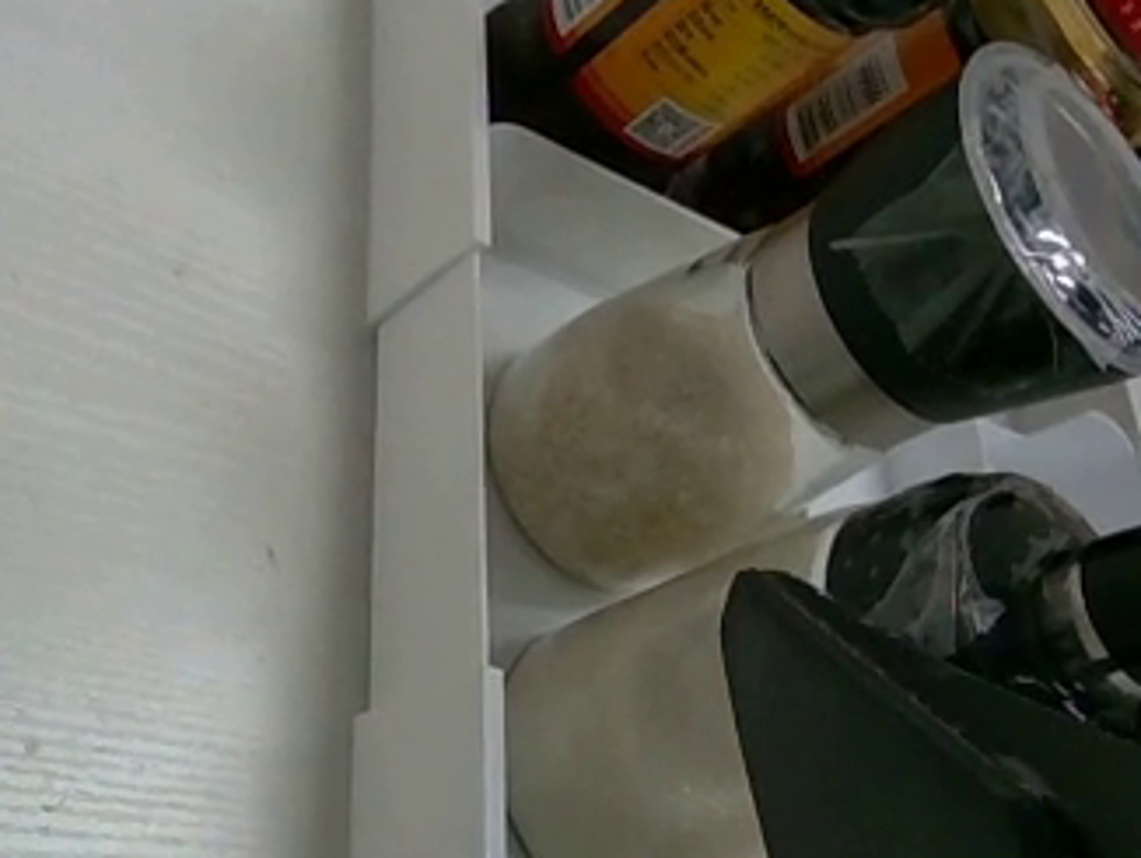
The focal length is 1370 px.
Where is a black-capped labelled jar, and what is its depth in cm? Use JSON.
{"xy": [985, 264], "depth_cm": 21.5}
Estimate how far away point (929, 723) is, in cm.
9.7
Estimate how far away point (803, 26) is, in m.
0.287
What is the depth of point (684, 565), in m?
0.295
